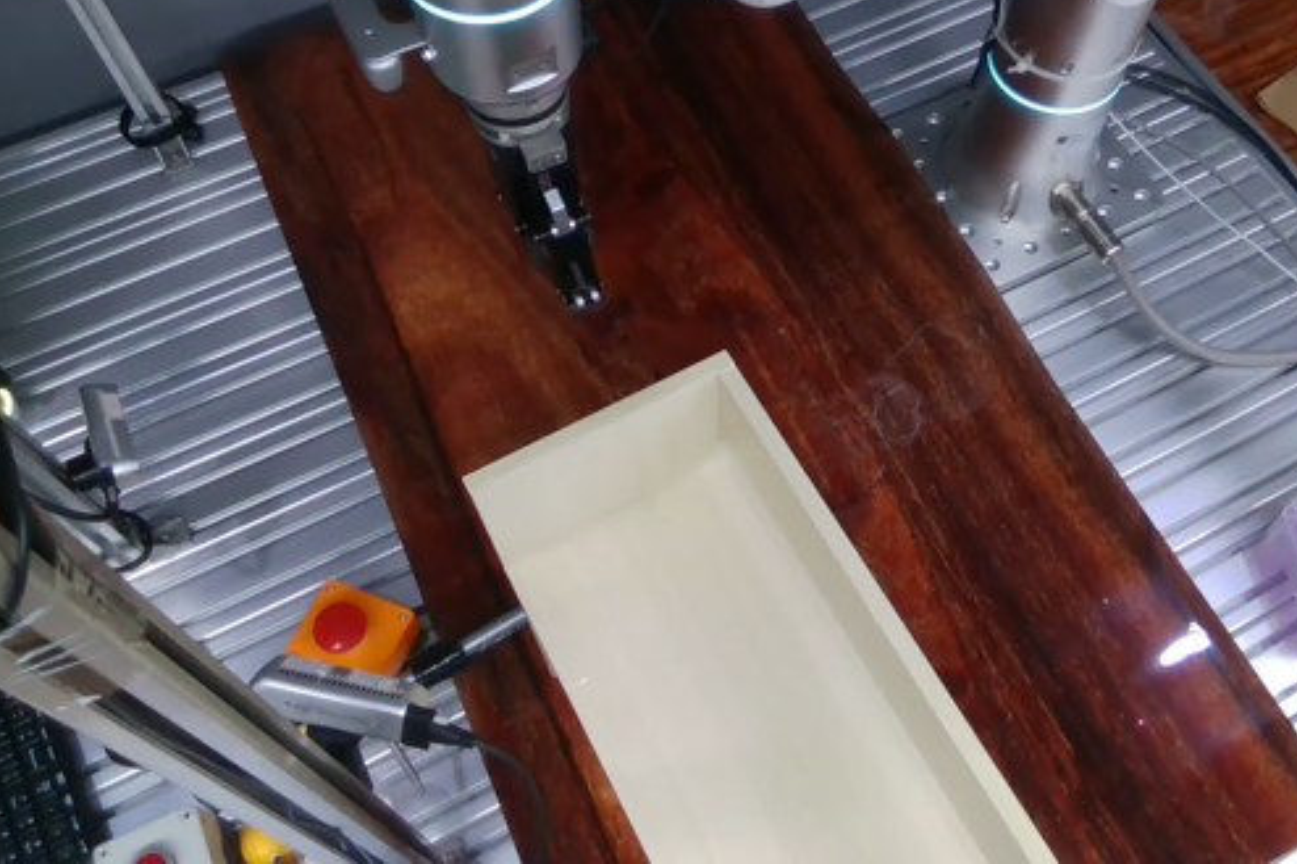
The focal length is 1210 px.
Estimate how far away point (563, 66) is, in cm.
74.6
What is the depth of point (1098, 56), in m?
1.021
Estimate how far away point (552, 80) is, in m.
0.745
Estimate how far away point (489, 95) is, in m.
0.738
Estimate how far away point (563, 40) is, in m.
0.729
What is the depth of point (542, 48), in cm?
71.7
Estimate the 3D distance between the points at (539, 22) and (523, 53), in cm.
2.1
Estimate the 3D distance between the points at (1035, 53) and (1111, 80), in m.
0.079
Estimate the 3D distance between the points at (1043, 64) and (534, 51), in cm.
50.6
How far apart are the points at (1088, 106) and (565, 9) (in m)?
0.545
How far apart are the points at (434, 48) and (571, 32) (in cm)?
8.2
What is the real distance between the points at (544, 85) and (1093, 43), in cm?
50.0
